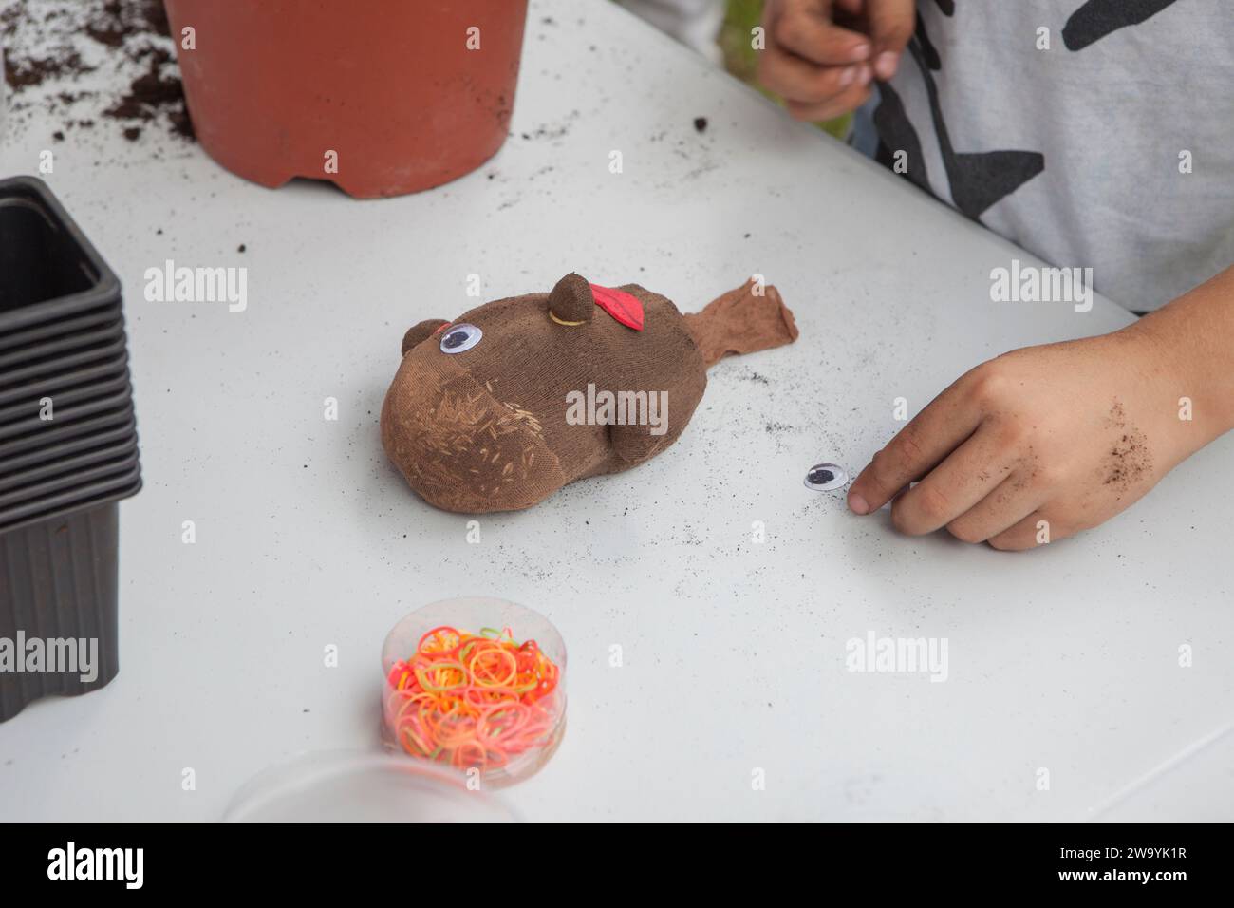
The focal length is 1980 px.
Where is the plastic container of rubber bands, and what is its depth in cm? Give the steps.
Position in the image: (476, 689)
Endpoints: (386, 644), (564, 730)
Apparent span = sqrt((564 - 386)**2 + (730 - 644)**2) = 198 px
Real span ~ 6.5 cm
Distance = focal length * real span / apparent span = 1980 * 6.5 / 198 = 65.0 cm
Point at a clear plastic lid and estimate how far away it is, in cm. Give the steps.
Position in the image: (362, 793)
Endpoints: (235, 793), (517, 818)
Apparent span = sqrt((517 - 235)**2 + (818 - 793)**2) = 283 px
Real span ~ 8.9 cm
Distance = focal length * real span / apparent span = 1980 * 8.9 / 283 = 62.3 cm
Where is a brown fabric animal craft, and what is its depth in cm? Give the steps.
Position in the image: (559, 386)
Endpoints: (385, 444), (789, 312)
Apparent span = sqrt((789 - 385)**2 + (444 - 312)**2) = 425 px
Real span ~ 15.6 cm
Distance = focal length * real span / apparent span = 1980 * 15.6 / 425 = 72.7 cm
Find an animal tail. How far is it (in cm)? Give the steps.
Position in the image: (741, 323)
Endpoints: (691, 335), (790, 312)
Apparent span = sqrt((790 - 691)**2 + (335 - 312)**2) = 102 px
Real span ~ 4.2 cm
Distance = focal length * real span / apparent span = 1980 * 4.2 / 102 = 81.5 cm
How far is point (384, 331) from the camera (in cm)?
81.4
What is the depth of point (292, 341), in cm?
80.7
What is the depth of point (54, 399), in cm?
59.0
